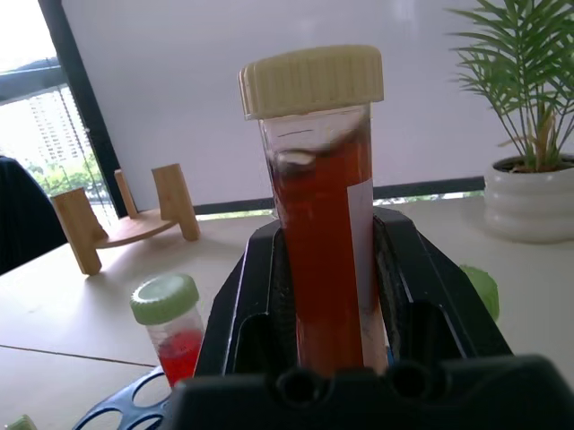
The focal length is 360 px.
Depth check: is the spot at (320, 116) in front of the spot at (498, 227) from the camera's point of view? (Y/N)
Y
Estimate how far from the lens the spot at (540, 44) is. A rough figure will do.
The depth is 0.30 m.
what is distance of the spot at (378, 320) to the camera
A rough figure will do.
0.10 m from the camera.
Based on this photo, what's the distance between the spot at (498, 227) and the spot at (528, 162)? A rough figure will do.
Close to 0.08 m.
